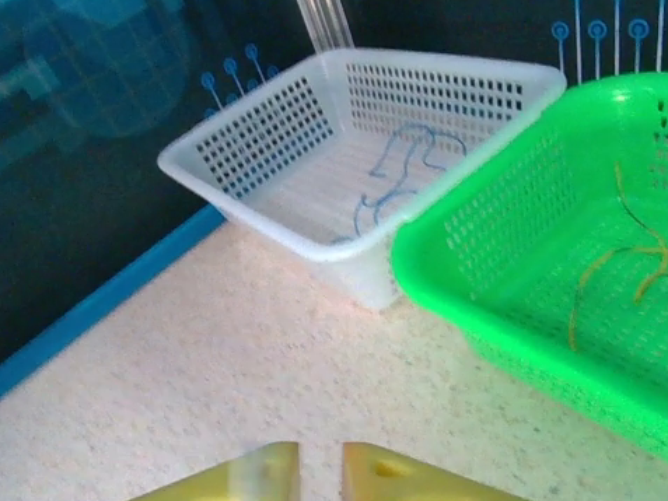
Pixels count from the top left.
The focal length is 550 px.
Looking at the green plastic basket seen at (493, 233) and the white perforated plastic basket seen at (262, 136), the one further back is the white perforated plastic basket.
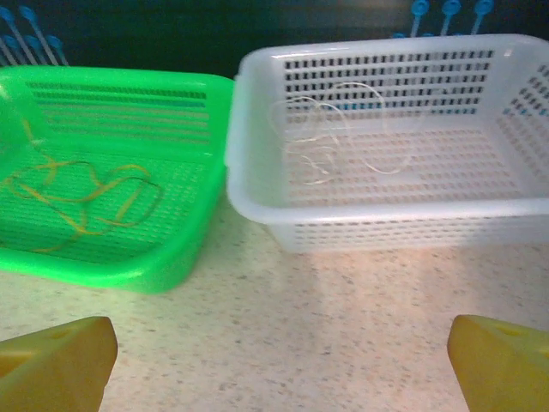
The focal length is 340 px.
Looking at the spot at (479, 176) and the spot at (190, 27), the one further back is the spot at (190, 27).
